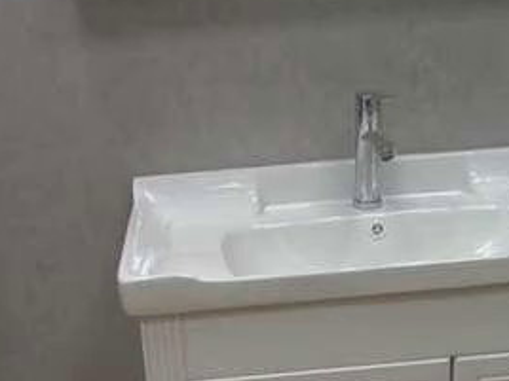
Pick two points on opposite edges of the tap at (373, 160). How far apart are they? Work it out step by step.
Real span ~ 19.2 cm
Opposite edges: (373, 207), (375, 93)
Apparent span = sqrt((375 - 373)**2 + (207 - 93)**2) = 114 px
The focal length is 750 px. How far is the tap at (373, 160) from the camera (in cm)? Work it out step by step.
Distance from the camera = focal length * real span / apparent span = 750 * 19.2 / 114 = 126.3 cm
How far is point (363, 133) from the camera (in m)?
1.217
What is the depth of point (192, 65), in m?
1.252
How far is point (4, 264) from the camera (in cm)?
134.4
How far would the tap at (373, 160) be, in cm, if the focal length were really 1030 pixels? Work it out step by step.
Distance from the camera = focal length * real span / apparent span = 1030 * 19.2 / 114 = 173.5 cm
